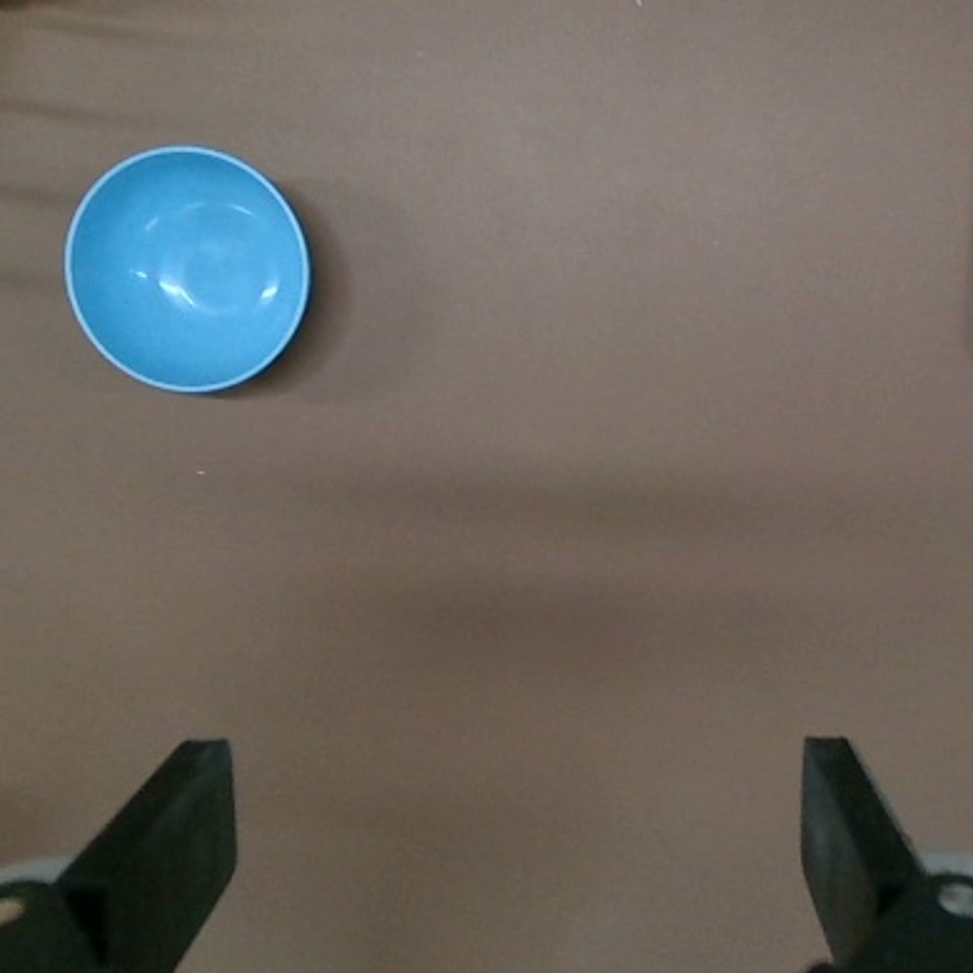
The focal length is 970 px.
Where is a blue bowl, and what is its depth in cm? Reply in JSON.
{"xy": [188, 270], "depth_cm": 56.8}
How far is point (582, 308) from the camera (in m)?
0.58
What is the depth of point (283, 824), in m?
0.62
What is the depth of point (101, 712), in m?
0.61
